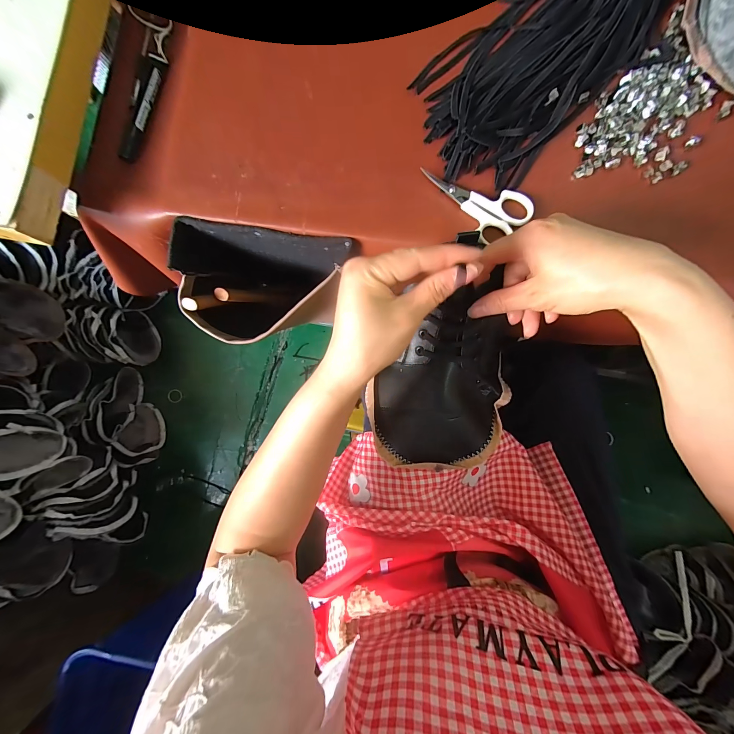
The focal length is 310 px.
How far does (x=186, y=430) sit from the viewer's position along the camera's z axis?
1.084 metres

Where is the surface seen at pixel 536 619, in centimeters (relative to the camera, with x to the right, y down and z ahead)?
(14.1, 21.0, 25.7)

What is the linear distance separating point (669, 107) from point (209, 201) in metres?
0.470

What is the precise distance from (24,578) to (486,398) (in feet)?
3.796

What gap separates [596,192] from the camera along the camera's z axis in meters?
0.306

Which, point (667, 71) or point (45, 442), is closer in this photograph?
point (667, 71)

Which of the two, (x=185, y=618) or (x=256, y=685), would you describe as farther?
(x=185, y=618)

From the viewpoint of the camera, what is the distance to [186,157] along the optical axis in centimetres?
35.5

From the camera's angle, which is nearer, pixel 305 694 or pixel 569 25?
pixel 305 694

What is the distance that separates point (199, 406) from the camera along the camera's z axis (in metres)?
1.092

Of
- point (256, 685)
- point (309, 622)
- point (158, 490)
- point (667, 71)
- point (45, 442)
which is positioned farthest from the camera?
point (158, 490)

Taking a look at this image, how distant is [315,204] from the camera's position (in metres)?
0.329

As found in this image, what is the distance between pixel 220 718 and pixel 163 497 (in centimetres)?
111.3

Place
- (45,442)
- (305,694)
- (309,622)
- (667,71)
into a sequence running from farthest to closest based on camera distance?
(45,442) > (667,71) > (309,622) > (305,694)

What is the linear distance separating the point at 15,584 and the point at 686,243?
138.6 cm

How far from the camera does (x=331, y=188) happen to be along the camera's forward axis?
0.330 meters

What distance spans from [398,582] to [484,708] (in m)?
0.180

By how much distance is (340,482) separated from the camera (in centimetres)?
41.7

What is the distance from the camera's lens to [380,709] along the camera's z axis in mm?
176

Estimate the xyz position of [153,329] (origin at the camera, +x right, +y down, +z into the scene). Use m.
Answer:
(-0.762, -0.134, 1.101)

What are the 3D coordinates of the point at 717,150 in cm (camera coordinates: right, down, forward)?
(33.6, -20.8, 29.6)

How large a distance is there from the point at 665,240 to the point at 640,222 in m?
0.031

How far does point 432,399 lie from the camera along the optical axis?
1.106ft
